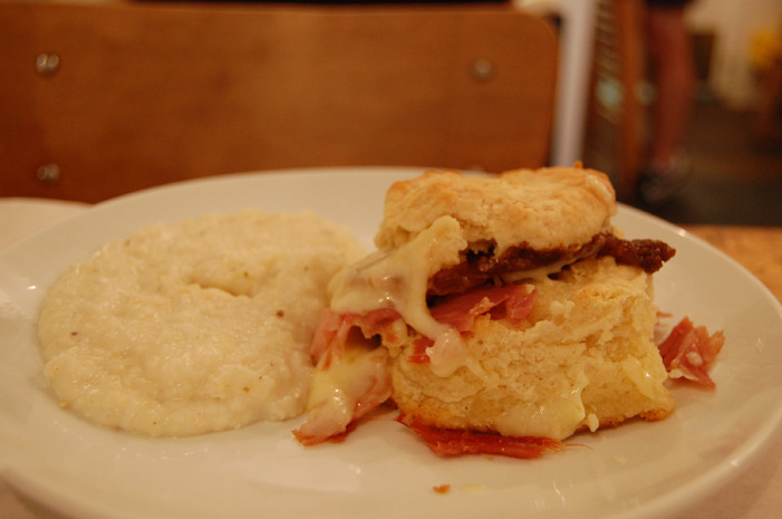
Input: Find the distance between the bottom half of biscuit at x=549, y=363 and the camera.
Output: 0.246 meters
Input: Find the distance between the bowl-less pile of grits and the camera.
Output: 0.267 meters
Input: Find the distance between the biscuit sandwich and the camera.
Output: 0.249 meters
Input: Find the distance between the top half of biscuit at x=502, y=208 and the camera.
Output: 0.251 meters
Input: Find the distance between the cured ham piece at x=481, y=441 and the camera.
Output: 0.241 meters
